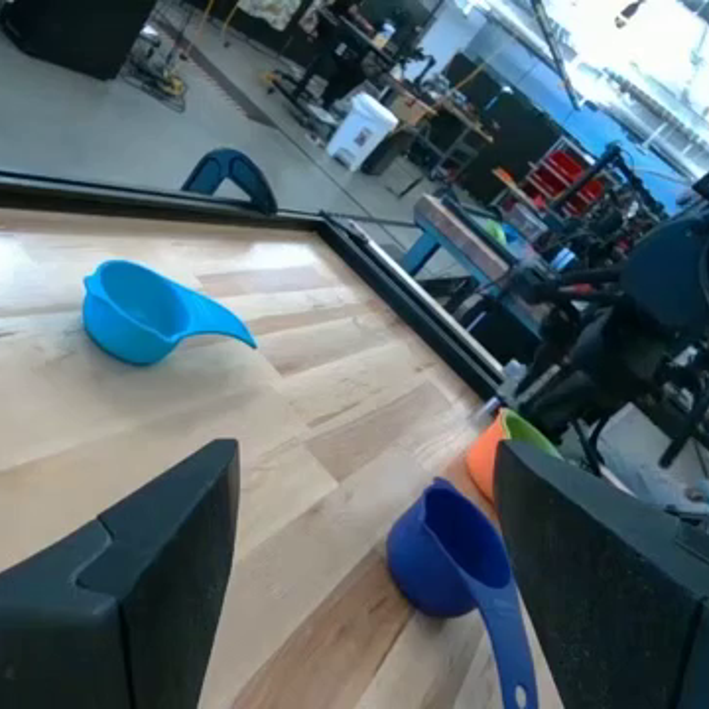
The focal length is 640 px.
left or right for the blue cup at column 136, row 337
From what I can see, left.

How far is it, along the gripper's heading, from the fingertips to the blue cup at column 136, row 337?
Something like 9.9 inches.

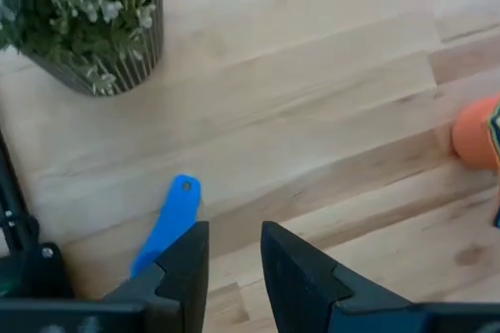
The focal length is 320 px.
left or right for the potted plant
From what I can see, left.

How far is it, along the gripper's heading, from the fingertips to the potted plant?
Something like 3.9 inches.

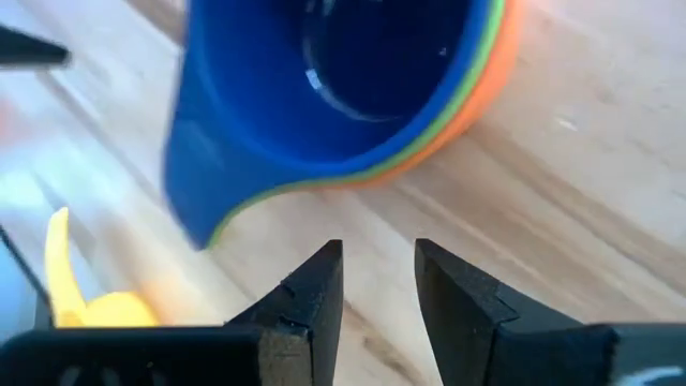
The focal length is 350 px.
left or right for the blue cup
From what I can see, left.

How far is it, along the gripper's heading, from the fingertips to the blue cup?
Something like 1.5 inches.

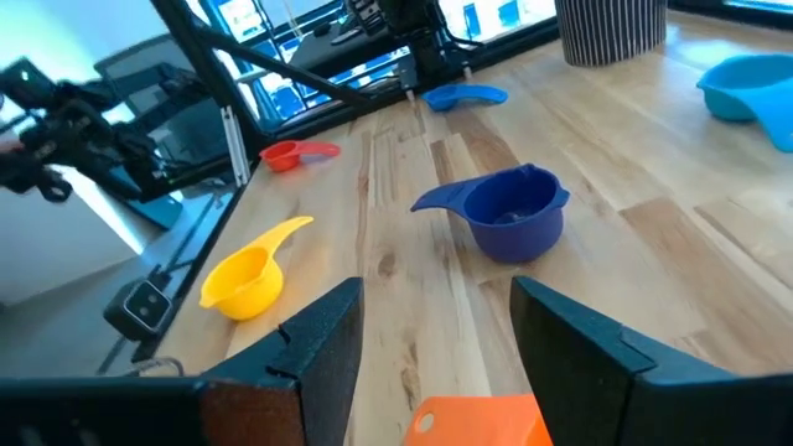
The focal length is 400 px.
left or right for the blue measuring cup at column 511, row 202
From what I can see, right.

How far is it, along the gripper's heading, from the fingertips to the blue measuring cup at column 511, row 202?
Something like 9.2 inches.

